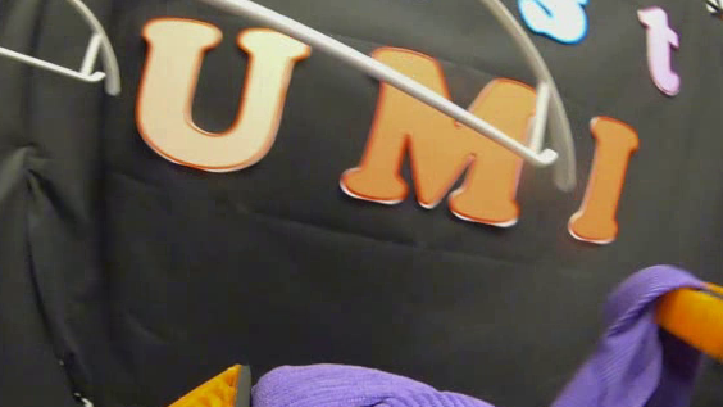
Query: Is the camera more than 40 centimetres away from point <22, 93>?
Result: Yes.
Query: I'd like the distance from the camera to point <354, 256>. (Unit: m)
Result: 0.756 metres.
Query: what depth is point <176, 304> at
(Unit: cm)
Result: 76.4 centimetres.
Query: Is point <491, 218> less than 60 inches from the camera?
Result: Yes.
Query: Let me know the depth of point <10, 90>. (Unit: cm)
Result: 58.9 centimetres.
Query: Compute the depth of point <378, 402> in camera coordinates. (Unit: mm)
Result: 112 millimetres.
